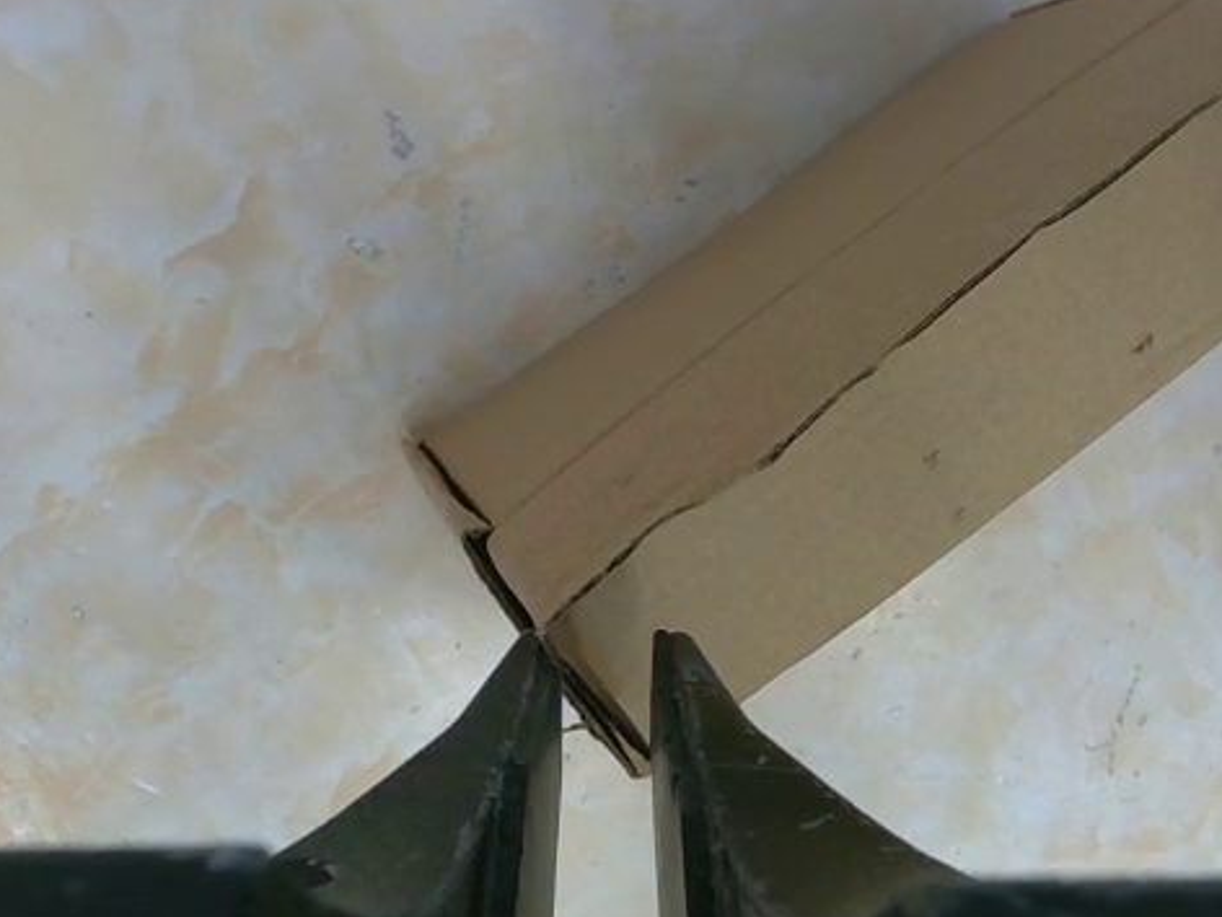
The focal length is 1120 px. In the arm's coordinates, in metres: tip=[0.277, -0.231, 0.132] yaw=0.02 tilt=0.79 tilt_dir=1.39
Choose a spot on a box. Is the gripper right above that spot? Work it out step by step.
Box: at (790, 423)
Where the gripper would land: (581, 634)
Offset right in the picture ≈ 0.028 m
Offset up in the picture ≈ 0.031 m
Picture right, in the arm's axes = (cos(yaw), sin(yaw)) = (cos(0.02), sin(0.02)) = (1.000, 0.020)
Picture up, in the arm's axes = (-sin(yaw), cos(yaw)) = (-0.020, 1.000)
Move = offset right × picture right + offset up × picture up = 0.028 × (1.000, 0.020) + 0.031 × (-0.020, 1.000) = (0.027, 0.032) m
New position = tip + move = (0.277, -0.231) + (0.027, 0.032) = (0.304, -0.199) m
Distance to move = √(0.027² + 0.032²) = 0.042 m
Lined up (within 0.02 m)? 0.042 ≥ 0.02, so no
